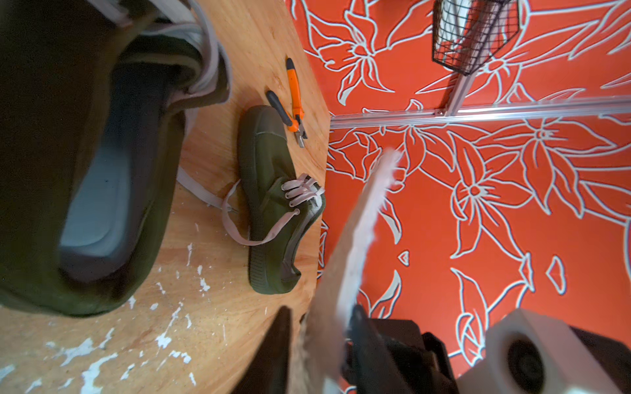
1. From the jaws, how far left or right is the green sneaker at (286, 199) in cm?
4.4 cm to the left
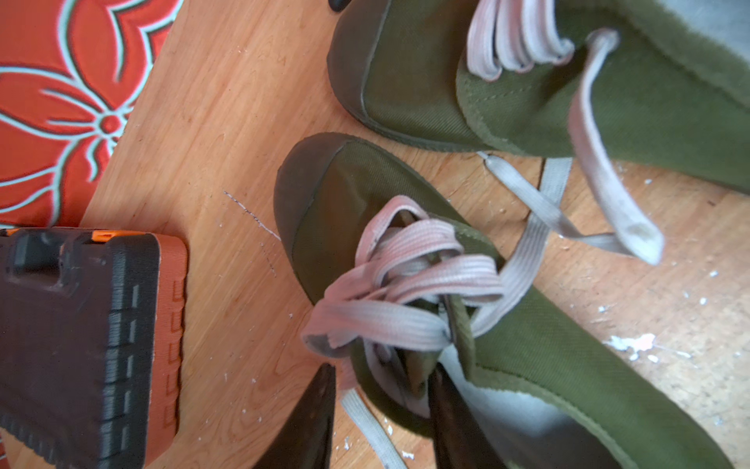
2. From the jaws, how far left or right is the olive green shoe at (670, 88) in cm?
8.3 cm to the right
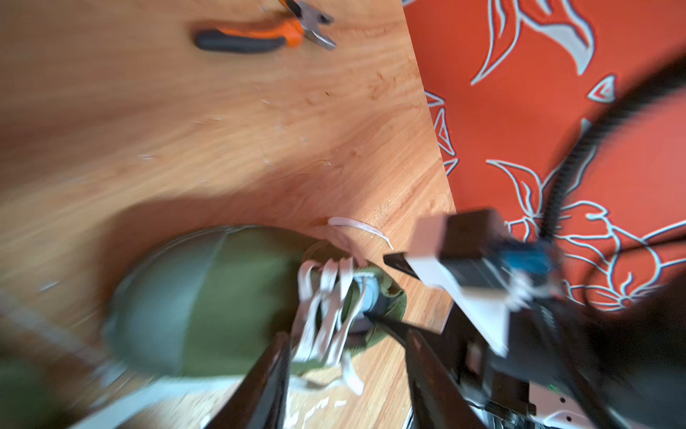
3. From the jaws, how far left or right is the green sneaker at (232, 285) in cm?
7.8 cm to the left
